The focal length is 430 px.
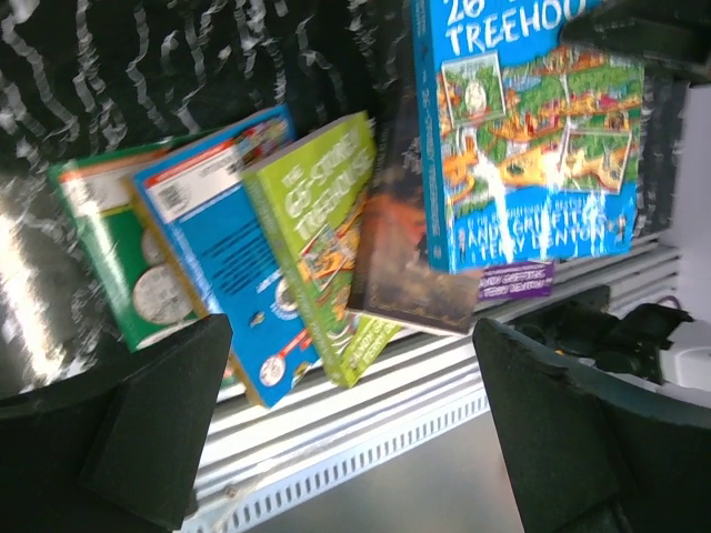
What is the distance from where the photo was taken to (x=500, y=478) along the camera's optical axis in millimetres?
621

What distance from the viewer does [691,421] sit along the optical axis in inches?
2.45

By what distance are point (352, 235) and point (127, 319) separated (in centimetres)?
18.1

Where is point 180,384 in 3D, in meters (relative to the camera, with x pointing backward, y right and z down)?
(-0.109, -0.045, 0.029)

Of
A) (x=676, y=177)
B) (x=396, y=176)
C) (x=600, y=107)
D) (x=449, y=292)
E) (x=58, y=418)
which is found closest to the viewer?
(x=58, y=418)

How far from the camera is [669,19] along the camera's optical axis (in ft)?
0.791

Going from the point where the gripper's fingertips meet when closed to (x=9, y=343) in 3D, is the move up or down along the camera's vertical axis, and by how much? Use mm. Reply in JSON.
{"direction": "down", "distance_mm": 31}

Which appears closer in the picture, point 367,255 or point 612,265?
point 367,255

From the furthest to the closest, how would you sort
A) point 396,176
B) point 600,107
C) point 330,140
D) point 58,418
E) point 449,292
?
point 449,292, point 396,176, point 330,140, point 600,107, point 58,418

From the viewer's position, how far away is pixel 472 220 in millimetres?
296

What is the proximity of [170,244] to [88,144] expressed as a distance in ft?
0.334

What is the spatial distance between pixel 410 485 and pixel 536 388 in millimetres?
489

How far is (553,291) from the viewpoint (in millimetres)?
592

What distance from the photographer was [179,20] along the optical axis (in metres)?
0.305

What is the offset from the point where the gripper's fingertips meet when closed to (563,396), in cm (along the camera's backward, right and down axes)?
(6.1, 4.4, 0.7)

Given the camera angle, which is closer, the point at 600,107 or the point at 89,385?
the point at 89,385

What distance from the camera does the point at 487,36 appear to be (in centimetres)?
26.5

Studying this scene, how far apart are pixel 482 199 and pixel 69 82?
28.5cm

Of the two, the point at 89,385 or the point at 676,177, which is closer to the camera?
the point at 89,385

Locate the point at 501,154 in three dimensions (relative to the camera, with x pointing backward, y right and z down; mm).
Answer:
(-288, 96, -77)

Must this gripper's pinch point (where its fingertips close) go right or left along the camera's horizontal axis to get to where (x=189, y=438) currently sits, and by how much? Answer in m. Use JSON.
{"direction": "left", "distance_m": 0.043}

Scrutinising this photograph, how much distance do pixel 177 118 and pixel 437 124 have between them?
0.622 feet

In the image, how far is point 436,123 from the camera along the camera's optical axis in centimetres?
28.0

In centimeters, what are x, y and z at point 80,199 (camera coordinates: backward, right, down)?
(-27.9, -18.0, -4.6)

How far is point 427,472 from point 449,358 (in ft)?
0.498

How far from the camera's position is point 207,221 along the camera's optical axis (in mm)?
283

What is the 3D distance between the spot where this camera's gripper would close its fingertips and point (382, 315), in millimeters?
218
